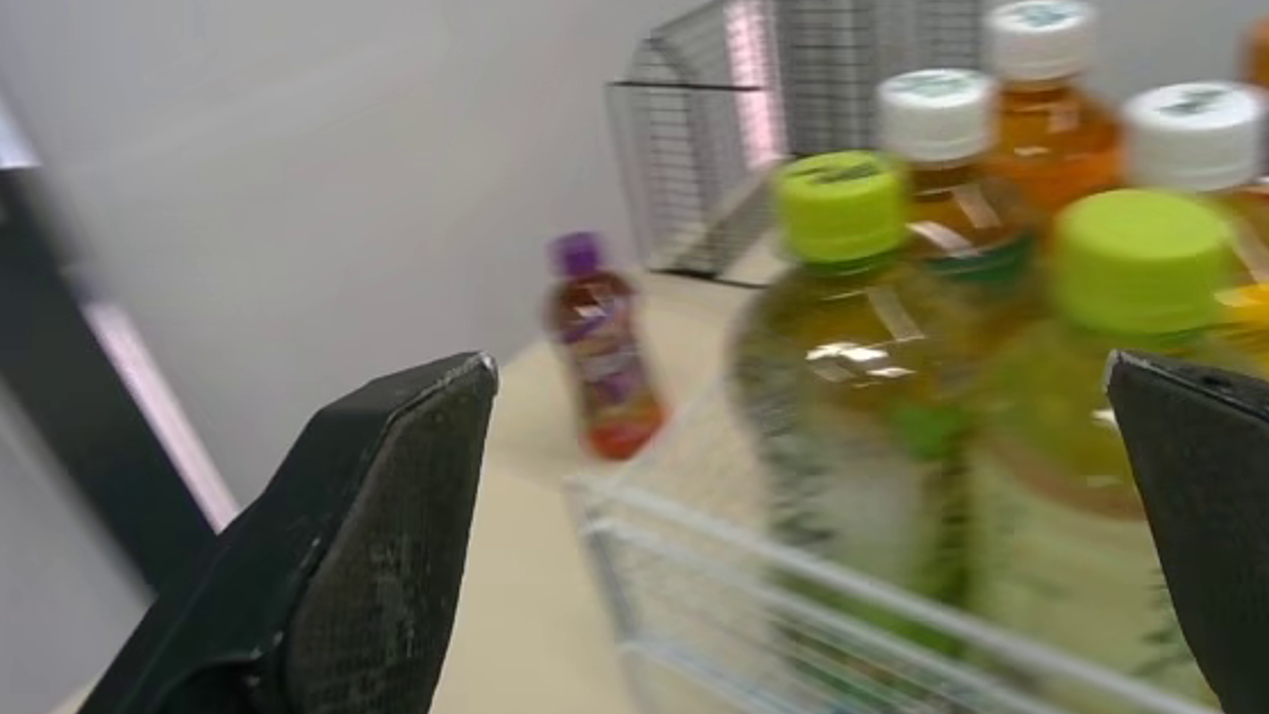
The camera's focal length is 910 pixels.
Sweeping your eyes across this photo in one direction, from which side, left or right, should you start so that the lime cap at [842, 201] is seen before the orange bottle at [1058, 133]?
=> left
To keep the yellow bottle at [1201, 135] in view, which half of the photo should you cover, the right or left?
=> left
To crop the white bottle cap at [938, 112] out of this picture while leaving the yellow bottle at [1201, 135] in, which edge, right or left, should the crop come from?
=> left
On a mirror-reversed display of this view, which side of the orange bottle at [1058, 133] would the lime cap at [842, 201] show up on, right or left?
=> right
Using a heat-style depth colormap where near is light and far is dark, would the lime cap at [842, 201] or the orange bottle at [1058, 133] be the lighter patch? Answer the lime cap at [842, 201] or the orange bottle at [1058, 133].
=> the lime cap
